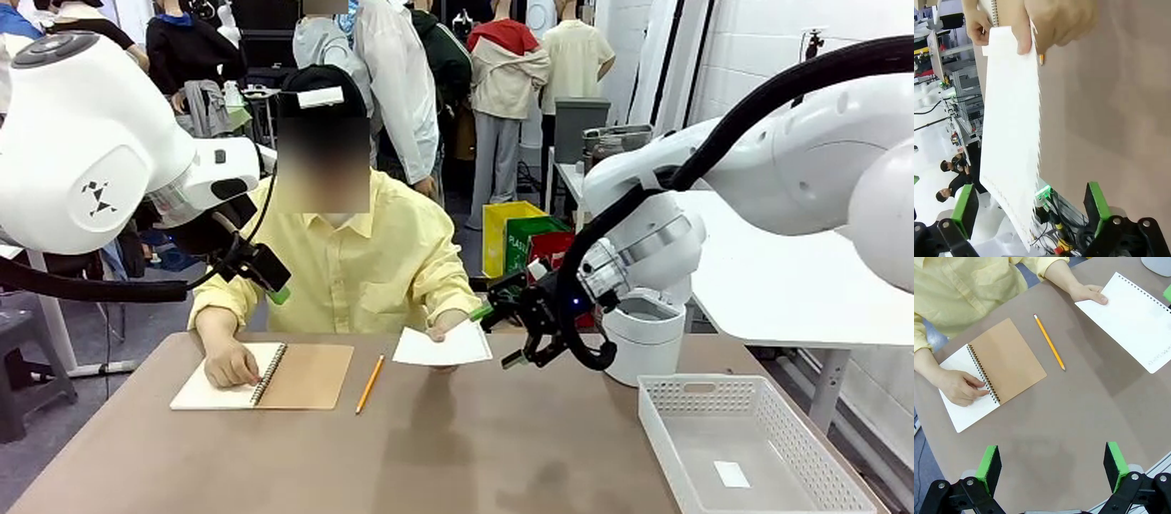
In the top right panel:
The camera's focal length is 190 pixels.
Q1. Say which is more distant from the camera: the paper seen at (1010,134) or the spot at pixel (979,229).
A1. That's the spot at pixel (979,229).

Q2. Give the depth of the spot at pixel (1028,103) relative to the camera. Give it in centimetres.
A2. 18.3 centimetres from the camera.

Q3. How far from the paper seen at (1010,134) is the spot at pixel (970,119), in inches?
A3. I'd say 82.3 inches.

